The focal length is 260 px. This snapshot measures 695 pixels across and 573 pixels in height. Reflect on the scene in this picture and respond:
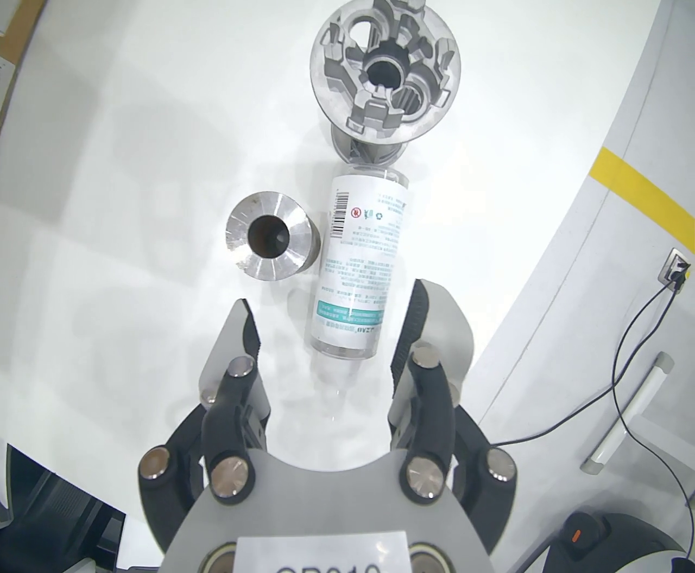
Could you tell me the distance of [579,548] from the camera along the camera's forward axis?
0.745m

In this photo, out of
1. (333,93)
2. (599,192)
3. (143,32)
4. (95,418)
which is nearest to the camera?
(333,93)

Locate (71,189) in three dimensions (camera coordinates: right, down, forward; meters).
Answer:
(-0.177, -0.061, 0.155)

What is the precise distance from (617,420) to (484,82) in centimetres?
117.4

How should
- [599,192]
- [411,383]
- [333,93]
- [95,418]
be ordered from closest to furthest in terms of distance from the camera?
1. [411,383]
2. [333,93]
3. [95,418]
4. [599,192]

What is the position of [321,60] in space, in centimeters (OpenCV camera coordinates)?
(-0.9, -8.6, 9.6)

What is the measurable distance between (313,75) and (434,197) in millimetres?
94

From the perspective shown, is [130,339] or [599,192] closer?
[130,339]

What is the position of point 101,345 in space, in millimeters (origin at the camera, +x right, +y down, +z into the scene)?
(-169, 43, 172)

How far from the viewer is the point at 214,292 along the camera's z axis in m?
0.167

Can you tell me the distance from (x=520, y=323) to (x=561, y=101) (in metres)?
0.726

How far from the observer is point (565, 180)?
0.516ft

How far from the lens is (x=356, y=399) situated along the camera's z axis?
0.179m

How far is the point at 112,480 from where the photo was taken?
19.0 centimetres

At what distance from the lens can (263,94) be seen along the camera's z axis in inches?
5.82

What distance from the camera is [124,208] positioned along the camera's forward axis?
6.20 inches

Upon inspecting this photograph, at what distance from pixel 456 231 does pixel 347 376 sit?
0.117 m

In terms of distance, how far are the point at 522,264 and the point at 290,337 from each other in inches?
6.15

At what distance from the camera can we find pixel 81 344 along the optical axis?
0.564ft

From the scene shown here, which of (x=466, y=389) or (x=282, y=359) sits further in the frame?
(x=466, y=389)

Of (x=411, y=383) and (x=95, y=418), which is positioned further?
(x=95, y=418)

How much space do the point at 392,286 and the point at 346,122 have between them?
9.6cm

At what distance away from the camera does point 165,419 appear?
0.595 feet
